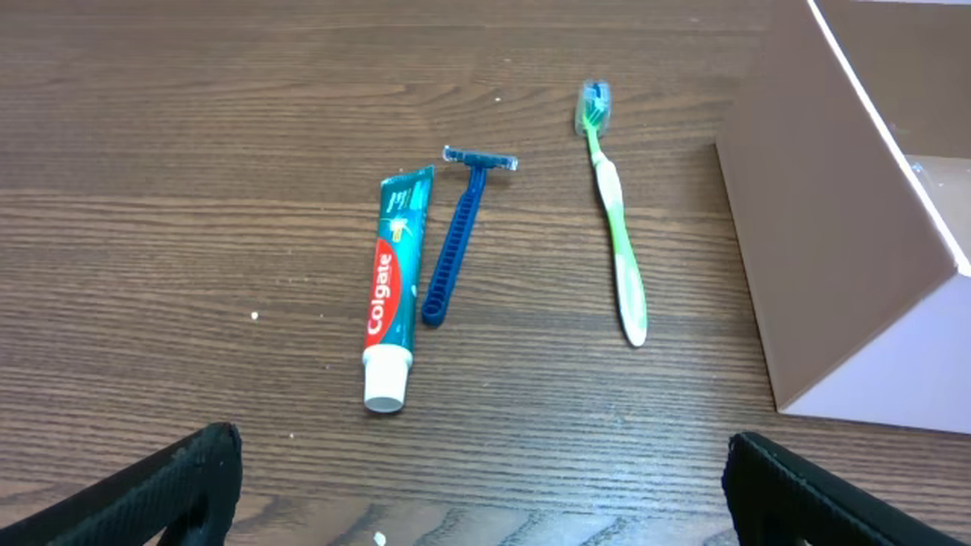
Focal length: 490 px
If I nudge the toothpaste tube horizontally to increase its separation from the gripper, does it move right or left?

left

After mirroring the image left-to-right, on which side of the gripper, right or left, would the toothpaste tube sit?

right

